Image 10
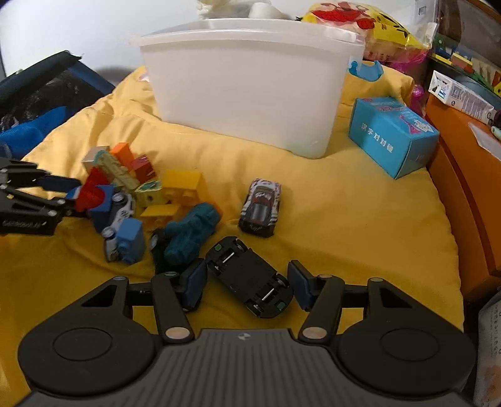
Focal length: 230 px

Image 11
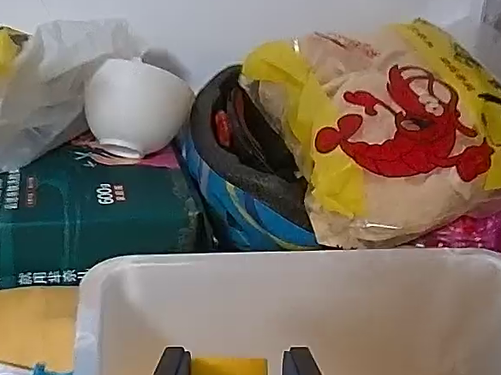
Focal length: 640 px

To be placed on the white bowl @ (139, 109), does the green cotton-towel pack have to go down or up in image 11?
up
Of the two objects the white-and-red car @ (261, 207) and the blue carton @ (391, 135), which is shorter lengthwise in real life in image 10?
the white-and-red car
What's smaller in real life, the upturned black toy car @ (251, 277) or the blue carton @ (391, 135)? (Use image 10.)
the upturned black toy car
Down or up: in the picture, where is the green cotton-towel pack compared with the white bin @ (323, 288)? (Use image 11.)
up
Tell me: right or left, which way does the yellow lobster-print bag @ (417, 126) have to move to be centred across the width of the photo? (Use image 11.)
left
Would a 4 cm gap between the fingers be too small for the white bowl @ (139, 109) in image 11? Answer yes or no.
yes
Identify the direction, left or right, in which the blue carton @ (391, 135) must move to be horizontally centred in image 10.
left
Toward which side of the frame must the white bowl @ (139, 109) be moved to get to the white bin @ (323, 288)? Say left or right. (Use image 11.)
right
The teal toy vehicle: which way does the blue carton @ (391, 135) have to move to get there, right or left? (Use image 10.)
left
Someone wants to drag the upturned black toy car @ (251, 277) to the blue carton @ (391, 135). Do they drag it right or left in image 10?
right
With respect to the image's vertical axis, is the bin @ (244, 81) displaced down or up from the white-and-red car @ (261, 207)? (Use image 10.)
up
